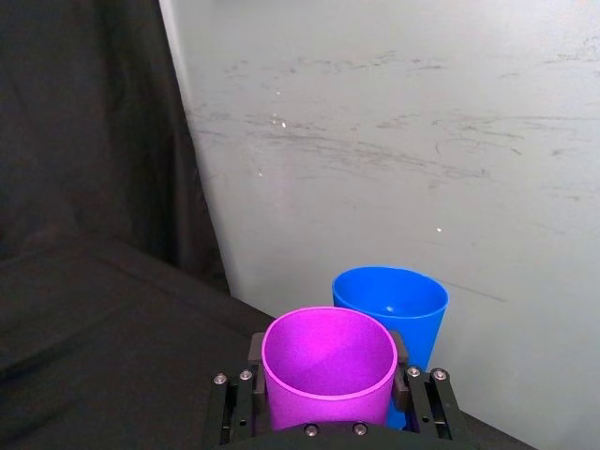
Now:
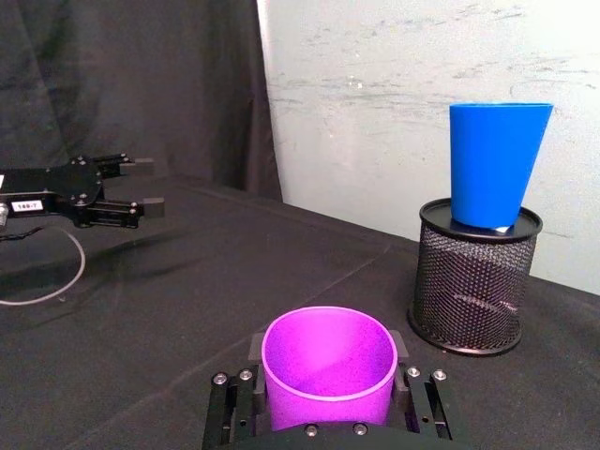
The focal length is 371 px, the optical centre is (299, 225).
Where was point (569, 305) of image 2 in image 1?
out of view
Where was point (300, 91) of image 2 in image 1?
[224, 125]
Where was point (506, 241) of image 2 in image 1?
out of view
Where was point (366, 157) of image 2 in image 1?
[297, 200]
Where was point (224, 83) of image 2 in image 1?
[136, 123]
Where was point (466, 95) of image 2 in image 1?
[392, 146]
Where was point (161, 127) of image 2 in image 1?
[64, 181]
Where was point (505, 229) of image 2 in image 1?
out of view
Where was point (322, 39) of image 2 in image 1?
[241, 72]
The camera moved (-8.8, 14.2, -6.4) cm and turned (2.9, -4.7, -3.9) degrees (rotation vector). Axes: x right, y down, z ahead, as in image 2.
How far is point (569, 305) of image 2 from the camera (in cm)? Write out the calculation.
Match in image 1: out of view, so can't triangulate
Depth by eye: about 32.4 cm
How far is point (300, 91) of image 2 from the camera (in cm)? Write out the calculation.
Match in image 1: (224, 125)
Lens distortion: small
With the camera's turn undone = (224, 125) rotated by (-2.9, 4.7, 3.9) degrees = (262, 142)
Shift in y = 142 - 91 = 51 px
Pixels from centre = 142 - 225 = -83 px
Depth = (focal length * move down - pixels from centre * move ahead) / shift = (371 * 14.2 - (-83) * (-6.4)) / 51 = (5268.2 - 531.2) / 51 = 4737 / 51 = 92.9 cm
